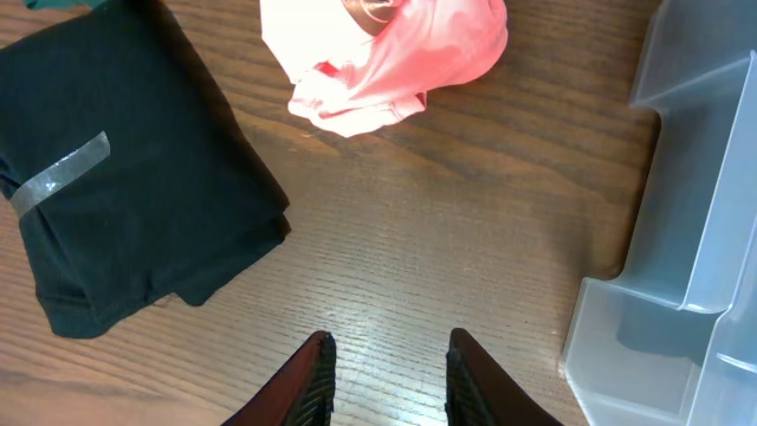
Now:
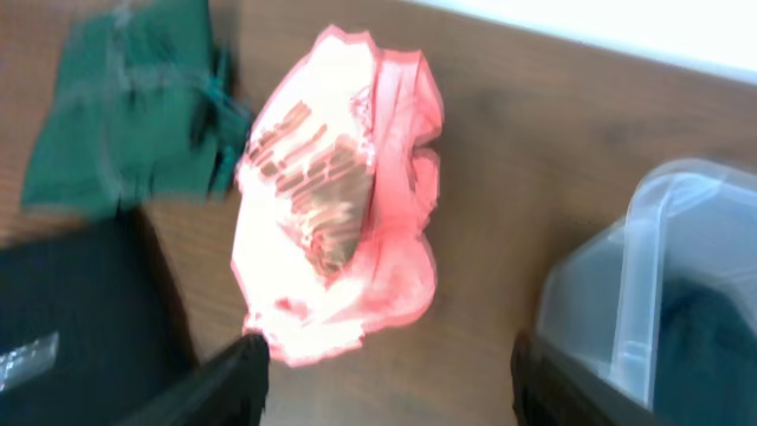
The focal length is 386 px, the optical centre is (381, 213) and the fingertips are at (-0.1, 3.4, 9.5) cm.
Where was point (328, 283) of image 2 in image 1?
[375, 34]
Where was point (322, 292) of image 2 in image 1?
[370, 46]
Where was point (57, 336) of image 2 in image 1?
[104, 135]
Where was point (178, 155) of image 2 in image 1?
out of view
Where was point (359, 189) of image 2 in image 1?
out of view
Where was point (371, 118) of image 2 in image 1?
out of view
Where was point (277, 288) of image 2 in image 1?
[317, 51]
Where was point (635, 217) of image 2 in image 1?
out of view
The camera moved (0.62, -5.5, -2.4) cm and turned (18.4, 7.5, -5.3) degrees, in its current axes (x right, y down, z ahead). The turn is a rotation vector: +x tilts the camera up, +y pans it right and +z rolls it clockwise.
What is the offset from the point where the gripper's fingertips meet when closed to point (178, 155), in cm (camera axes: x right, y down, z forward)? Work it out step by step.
Same point in image 1: out of view, so can't triangulate
Estimated depth ≈ 25.1 cm
Right of the camera ≈ -13.4 cm
Down from the camera ≈ -3.8 cm
Offset = (right, down, depth) − fingertips = (-13.4, -3.8, 25.1) − (-0.1, 3.4, 9.5) = (-13.3, -7.2, 15.6) cm
Would closing now pinch that exact spot? no
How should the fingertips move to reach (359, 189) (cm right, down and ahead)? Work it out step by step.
Same point in image 1: out of view, so can't triangulate
Estimated depth ≈ 24.7 cm
Right of the camera = (x − centre x) × depth / focal length = (359 − 381) × 24.7 / 386 = -1.4 cm
Down from the camera = (y − centre y) × depth / focal length = (189 − 213) × 24.7 / 386 = -1.5 cm
Offset = (right, down, depth) − fingertips = (-1.4, -1.5, 24.7) − (-0.1, 3.4, 9.5) = (-1.3, -4.9, 15.2) cm
Would closing now pinch that exact spot? no
